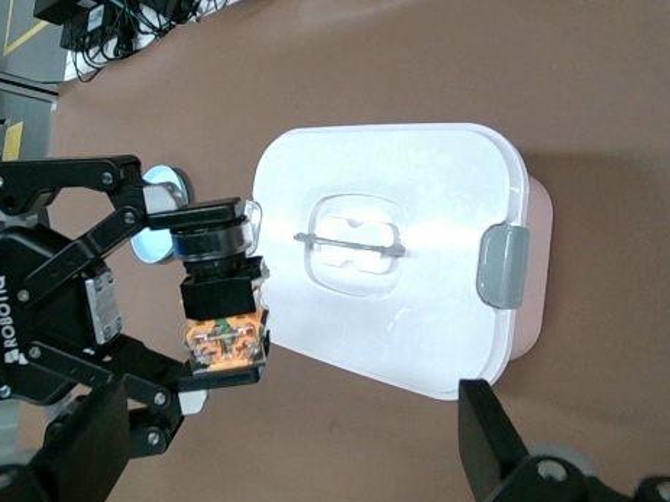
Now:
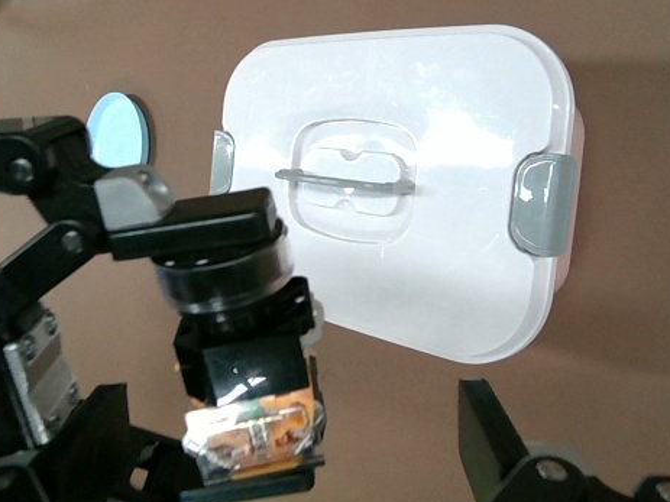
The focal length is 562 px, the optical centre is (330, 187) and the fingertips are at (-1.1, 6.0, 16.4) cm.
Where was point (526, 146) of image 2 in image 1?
[489, 219]
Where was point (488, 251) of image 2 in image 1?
[460, 303]
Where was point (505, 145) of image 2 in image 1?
[474, 218]
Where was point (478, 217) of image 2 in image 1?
[453, 276]
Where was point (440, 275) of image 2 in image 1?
[422, 324]
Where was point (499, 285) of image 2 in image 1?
[469, 332]
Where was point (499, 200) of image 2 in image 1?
[469, 262]
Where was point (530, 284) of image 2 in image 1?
[492, 331]
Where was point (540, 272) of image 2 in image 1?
[501, 322]
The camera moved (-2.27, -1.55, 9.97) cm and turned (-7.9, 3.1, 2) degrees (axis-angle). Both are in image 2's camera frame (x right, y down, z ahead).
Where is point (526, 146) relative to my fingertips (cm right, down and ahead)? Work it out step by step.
Same point in image 1: (489, 219)
Lens distortion: small
Without the rotation = (489, 219) rotated by (7.9, -3.1, -2) degrees = (457, 136)
Shift in x = 457 - 526 = -69 px
Pixels from centre = 457 - 330 = 127 px
Depth = (focal length * move right - pixels from centre * move ahead) / shift = (562 * (-2.27) - 127 * 9.97) / (-69) = (-1275.74 - 1266.19) / (-69) = -2541.93 / (-69) = 36.8 cm
Right of the camera = (x - centre x) * depth / focal length = (526 - 330) * 36.8 / 562 = 12.8 cm
Down from the camera = (y - centre y) * depth / focal length = (146 - 187) * 36.8 / 562 = -2.7 cm
From the fingertips = (right, down, depth) - fingertips = (12.8, -2.7, 36.8) - (-1.1, 6.0, 16.4) = (13.9, -8.7, 20.4) cm
Between the fingers? no
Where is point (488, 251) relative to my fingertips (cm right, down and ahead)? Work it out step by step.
Same point in image 1: (460, 303)
Lens distortion: small
Without the rotation = (460, 303) rotated by (7.9, -3.1, -2) degrees = (429, 219)
Shift in x = 429 - 488 = -59 px
Pixels from centre = 429 - 330 = 99 px
Depth = (focal length * move right - pixels from centre * move ahead) / shift = (562 * (-2.27) - 99 * 9.97) / (-59) = (-1275.74 - 987.03) / (-59) = -2262.77 / (-59) = 38.4 cm
Right of the camera = (x - centre x) * depth / focal length = (488 - 330) * 38.4 / 562 = 10.8 cm
Down from the camera = (y - centre y) * depth / focal length = (251 - 187) * 38.4 / 562 = 4.4 cm
From the fingertips = (right, down, depth) - fingertips = (10.8, 4.4, 38.4) - (-1.1, 6.0, 16.4) = (11.9, -1.6, 22.0) cm
Between the fingers? no
